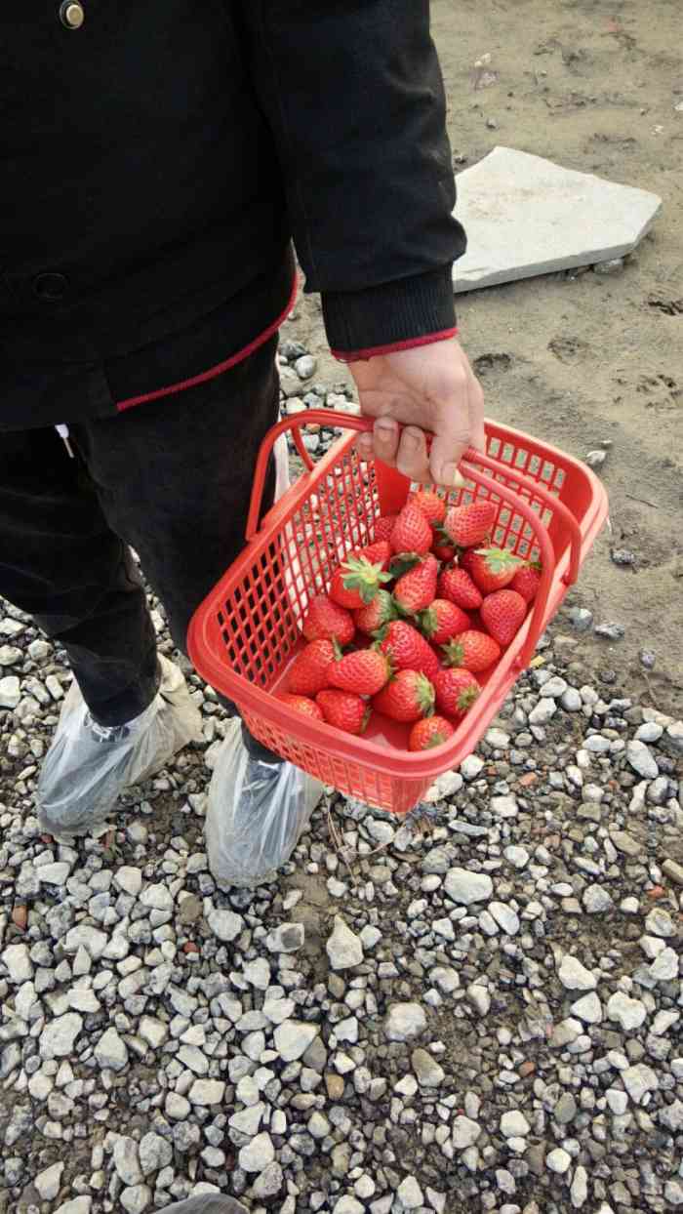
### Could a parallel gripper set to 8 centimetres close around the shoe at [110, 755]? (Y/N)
N

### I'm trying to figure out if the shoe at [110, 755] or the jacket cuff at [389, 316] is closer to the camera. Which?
The jacket cuff

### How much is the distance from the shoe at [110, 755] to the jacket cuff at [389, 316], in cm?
58.4 centimetres

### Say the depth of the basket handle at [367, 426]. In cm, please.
89.1 centimetres

